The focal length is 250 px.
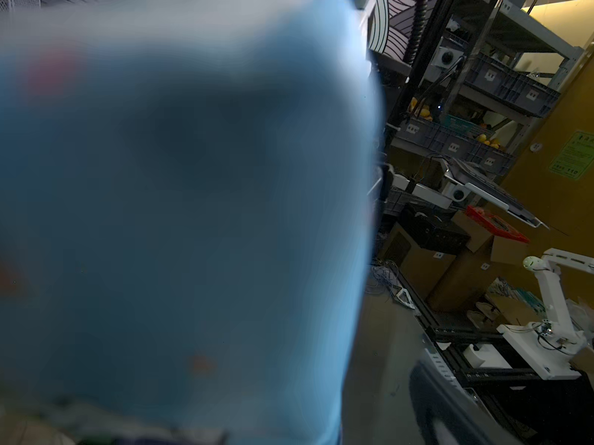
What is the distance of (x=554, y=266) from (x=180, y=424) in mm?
1009

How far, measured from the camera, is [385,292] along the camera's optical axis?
0.772m

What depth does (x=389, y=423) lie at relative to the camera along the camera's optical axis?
44.9 centimetres

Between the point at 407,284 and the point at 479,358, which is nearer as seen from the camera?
the point at 479,358

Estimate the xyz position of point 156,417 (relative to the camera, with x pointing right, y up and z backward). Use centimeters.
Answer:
(-4.3, -5.5, -7.5)

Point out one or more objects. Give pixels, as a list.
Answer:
- pack (157, 213)

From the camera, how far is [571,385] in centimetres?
68.2

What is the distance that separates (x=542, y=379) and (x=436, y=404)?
0.922 metres

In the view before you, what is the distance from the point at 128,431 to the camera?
6.3cm

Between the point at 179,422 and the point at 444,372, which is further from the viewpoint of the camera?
the point at 444,372

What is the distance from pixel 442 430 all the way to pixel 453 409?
0.046 feet

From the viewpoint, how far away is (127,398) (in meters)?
0.110

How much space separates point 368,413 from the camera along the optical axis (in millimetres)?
451

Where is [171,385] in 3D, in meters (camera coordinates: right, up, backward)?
(-0.043, -0.052, -0.084)

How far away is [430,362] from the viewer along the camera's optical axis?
1.960 ft

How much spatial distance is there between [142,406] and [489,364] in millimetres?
877

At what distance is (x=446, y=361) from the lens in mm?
624
